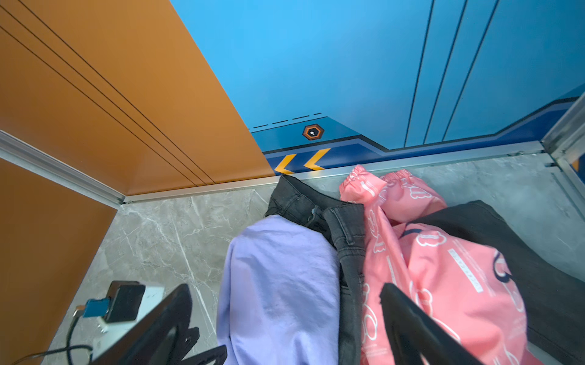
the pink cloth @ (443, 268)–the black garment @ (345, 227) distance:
12.5cm
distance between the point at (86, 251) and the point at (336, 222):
81.6cm
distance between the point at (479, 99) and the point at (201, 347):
66.6cm
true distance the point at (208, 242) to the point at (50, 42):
44.1cm
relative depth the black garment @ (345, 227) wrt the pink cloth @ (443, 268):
9.5cm
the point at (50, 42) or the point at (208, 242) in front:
the point at (50, 42)
